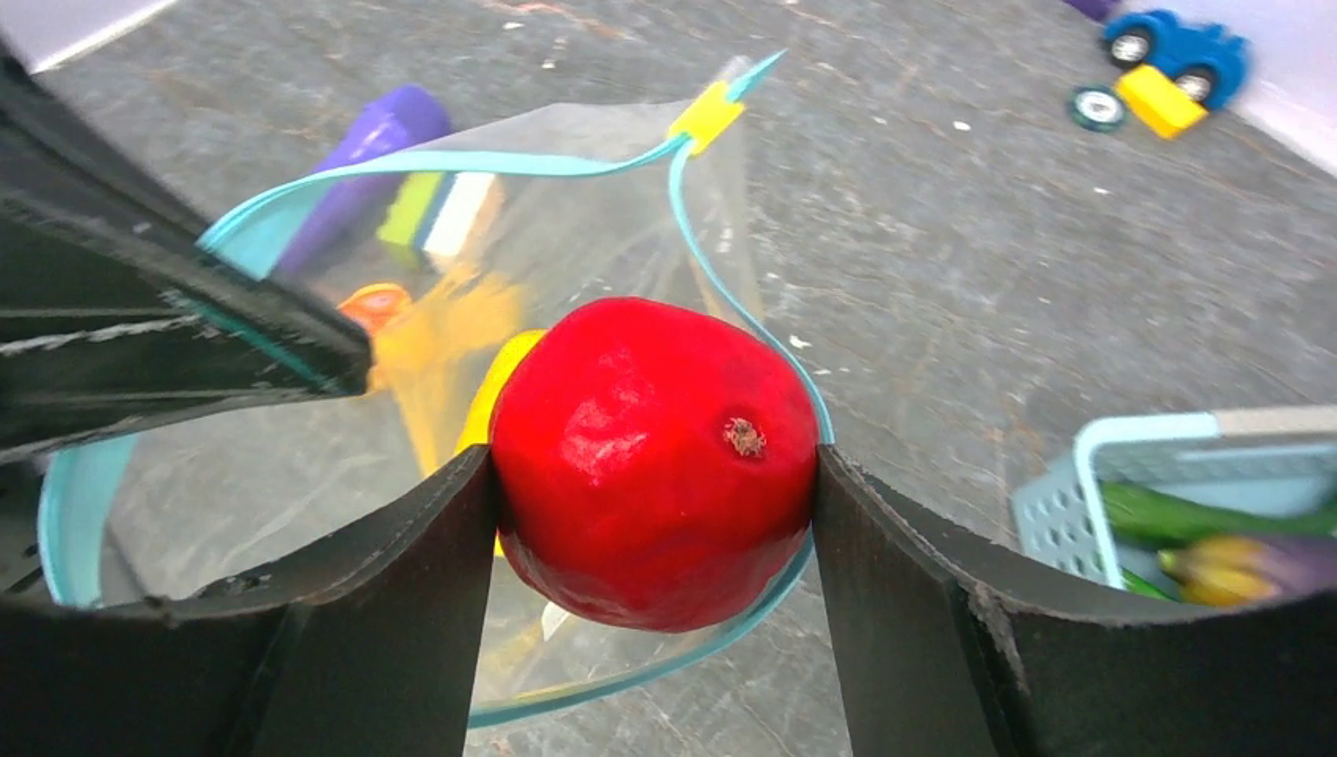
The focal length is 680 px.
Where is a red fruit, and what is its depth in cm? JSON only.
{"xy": [656, 425], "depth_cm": 11.9}
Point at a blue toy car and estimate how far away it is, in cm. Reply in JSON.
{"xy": [1195, 54], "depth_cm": 45.2}
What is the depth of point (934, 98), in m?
0.47
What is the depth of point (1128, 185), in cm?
44.3
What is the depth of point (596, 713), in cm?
32.8
